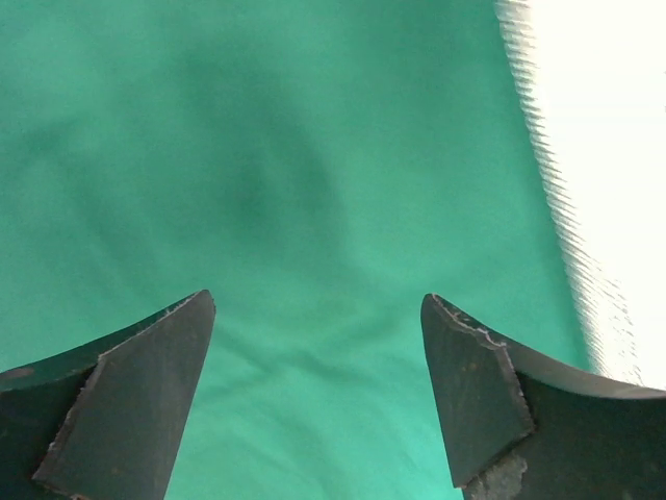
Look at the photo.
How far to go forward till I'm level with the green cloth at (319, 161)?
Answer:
roughly 0.095 meters
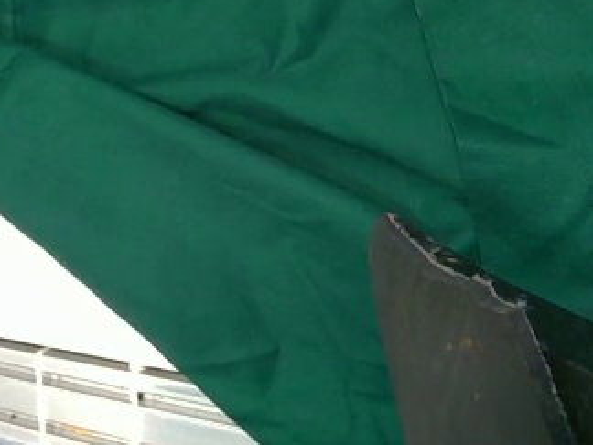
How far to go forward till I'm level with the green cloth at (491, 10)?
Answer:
roughly 0.152 meters
